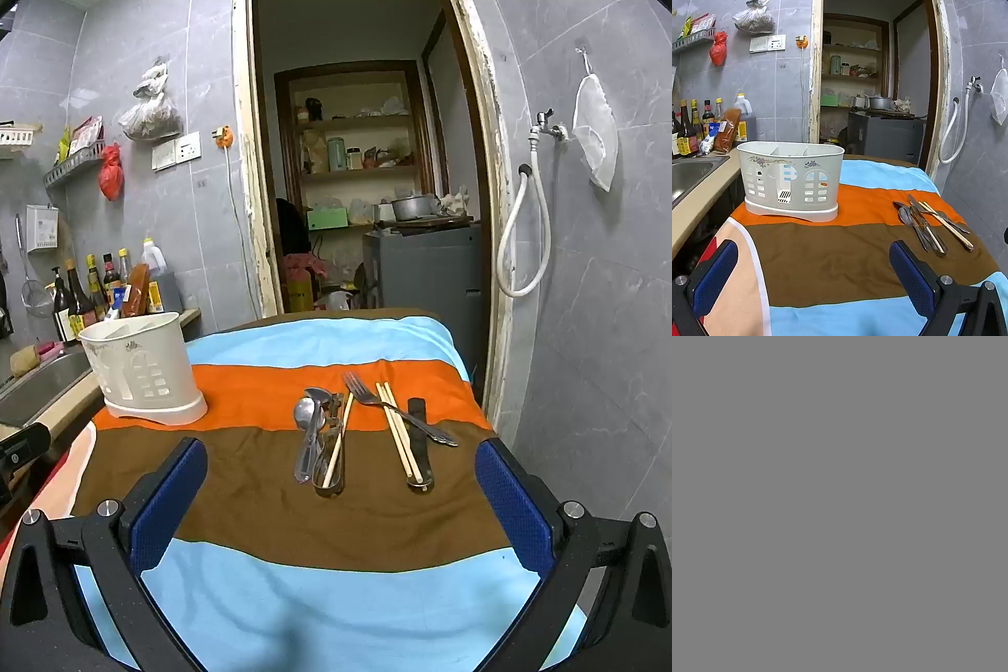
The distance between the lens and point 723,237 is 255 mm.
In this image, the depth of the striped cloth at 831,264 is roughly 228 mm.
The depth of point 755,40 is 638 mm.
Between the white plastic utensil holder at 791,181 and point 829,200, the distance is 78 mm.
